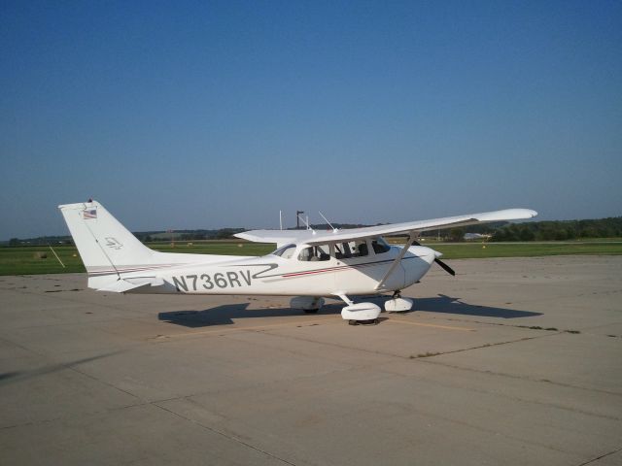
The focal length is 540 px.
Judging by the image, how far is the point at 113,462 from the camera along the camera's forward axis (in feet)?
14.6

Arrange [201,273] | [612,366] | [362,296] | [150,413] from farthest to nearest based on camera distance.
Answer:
[362,296]
[201,273]
[612,366]
[150,413]

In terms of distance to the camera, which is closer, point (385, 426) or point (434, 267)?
point (385, 426)

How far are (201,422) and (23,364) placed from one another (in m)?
4.41

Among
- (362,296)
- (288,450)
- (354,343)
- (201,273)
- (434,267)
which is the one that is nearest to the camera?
(288,450)

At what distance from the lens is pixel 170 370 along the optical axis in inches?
303

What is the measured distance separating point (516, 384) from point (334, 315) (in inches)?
264

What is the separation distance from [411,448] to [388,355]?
3702 mm

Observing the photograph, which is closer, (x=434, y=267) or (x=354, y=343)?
(x=354, y=343)

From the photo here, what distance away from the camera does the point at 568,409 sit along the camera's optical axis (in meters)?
5.63

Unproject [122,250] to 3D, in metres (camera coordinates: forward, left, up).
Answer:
(10.88, 3.79, -0.36)

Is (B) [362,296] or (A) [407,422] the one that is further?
(B) [362,296]

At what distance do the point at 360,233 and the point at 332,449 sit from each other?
24.5 feet

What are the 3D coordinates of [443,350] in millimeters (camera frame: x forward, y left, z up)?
(8609, -2114, -1882)

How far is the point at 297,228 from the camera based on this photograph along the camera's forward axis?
17797 mm

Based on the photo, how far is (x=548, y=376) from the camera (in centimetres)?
697

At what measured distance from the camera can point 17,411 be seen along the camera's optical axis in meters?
5.89

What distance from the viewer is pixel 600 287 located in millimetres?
17875

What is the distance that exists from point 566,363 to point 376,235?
4.71 m

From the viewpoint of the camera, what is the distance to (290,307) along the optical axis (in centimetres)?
1459

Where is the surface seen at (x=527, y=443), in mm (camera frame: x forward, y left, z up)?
(4707, -1884, -1833)

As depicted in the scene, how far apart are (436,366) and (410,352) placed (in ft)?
3.11

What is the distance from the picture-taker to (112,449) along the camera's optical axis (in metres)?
4.75
